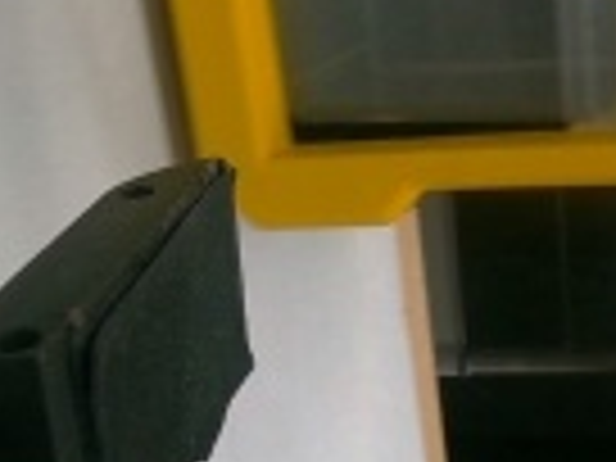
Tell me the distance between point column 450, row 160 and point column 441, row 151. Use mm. approx. 3 mm
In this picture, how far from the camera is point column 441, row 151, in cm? approx. 20.9 cm
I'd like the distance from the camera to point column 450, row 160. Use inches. approx. 8.2 in
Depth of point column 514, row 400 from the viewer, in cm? approx. 176.2 cm
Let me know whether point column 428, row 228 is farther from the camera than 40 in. yes
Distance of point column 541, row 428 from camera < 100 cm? no
